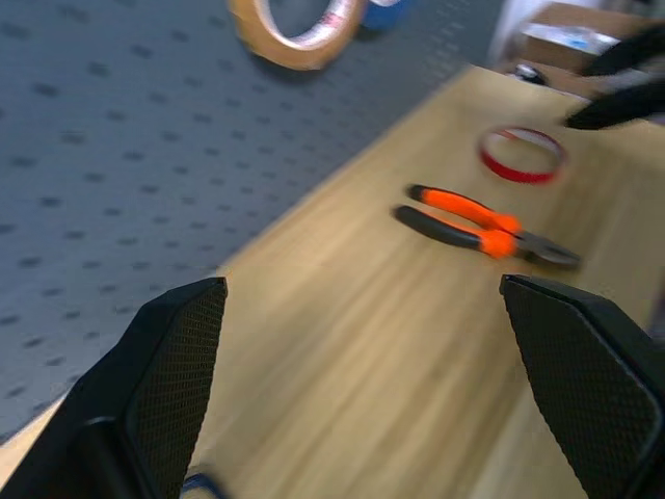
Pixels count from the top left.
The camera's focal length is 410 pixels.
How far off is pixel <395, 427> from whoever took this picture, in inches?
9.9 inches
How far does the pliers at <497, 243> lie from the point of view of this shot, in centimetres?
33.3 centimetres
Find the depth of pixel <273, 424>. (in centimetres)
25.3 centimetres
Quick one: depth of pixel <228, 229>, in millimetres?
309 millimetres
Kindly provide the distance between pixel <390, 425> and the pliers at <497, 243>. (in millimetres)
171 millimetres
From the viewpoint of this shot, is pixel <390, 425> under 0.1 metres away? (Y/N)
N
